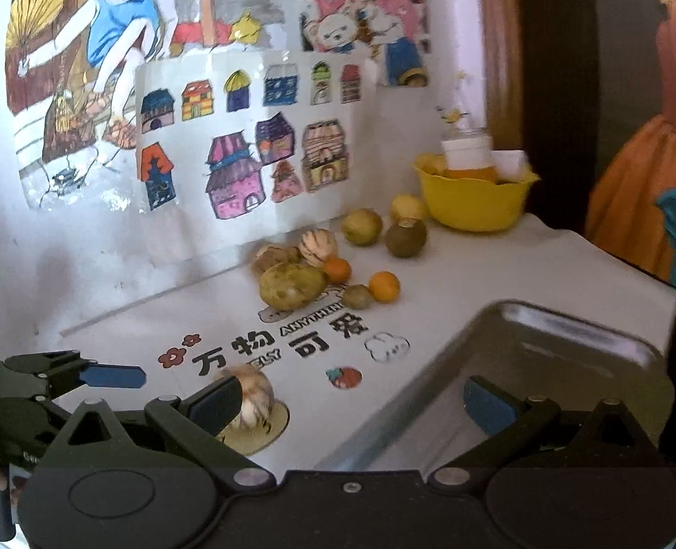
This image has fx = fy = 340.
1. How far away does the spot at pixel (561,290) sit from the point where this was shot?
Approximately 36.3 centimeters
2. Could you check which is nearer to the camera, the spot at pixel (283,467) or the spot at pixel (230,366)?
The spot at pixel (283,467)
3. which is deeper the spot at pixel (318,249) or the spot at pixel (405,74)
The spot at pixel (405,74)
